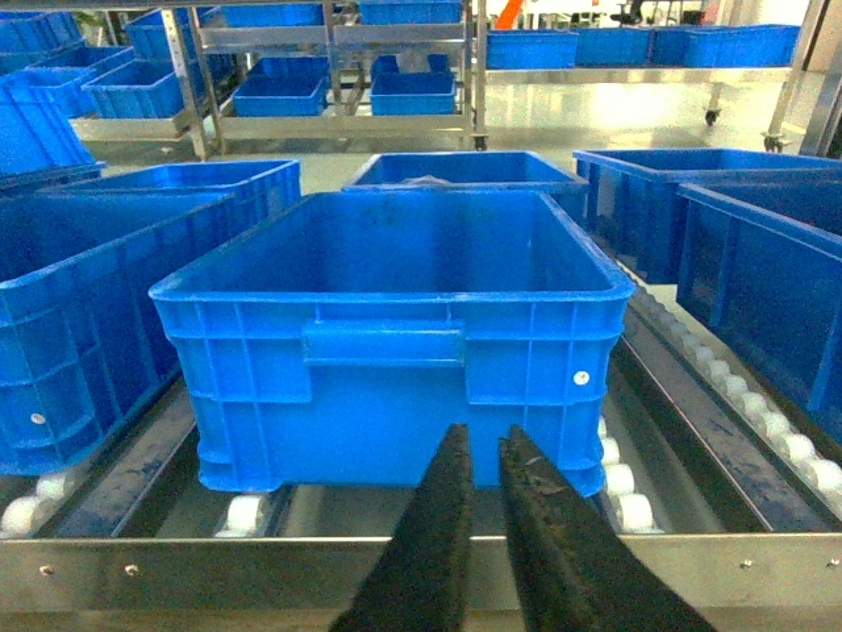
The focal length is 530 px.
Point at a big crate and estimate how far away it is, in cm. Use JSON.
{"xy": [363, 321], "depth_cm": 33.6}
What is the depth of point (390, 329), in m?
0.328
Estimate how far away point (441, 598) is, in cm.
6.1
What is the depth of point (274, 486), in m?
0.396
